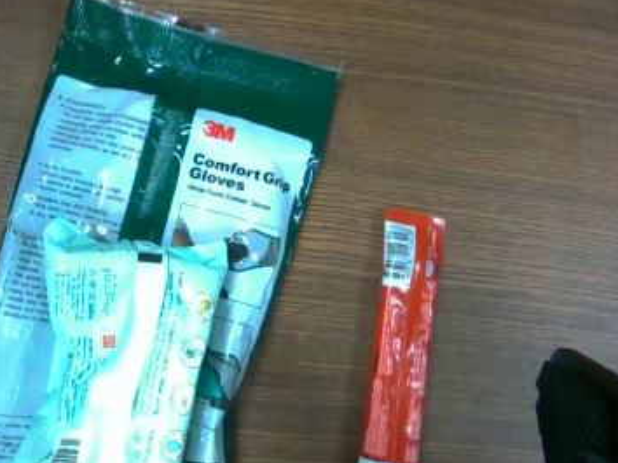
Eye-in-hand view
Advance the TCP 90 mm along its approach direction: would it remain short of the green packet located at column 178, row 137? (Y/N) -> Y
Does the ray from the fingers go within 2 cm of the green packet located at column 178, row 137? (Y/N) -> N
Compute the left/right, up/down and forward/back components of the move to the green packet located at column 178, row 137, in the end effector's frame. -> 31 mm to the left, 27 mm down, 183 mm forward
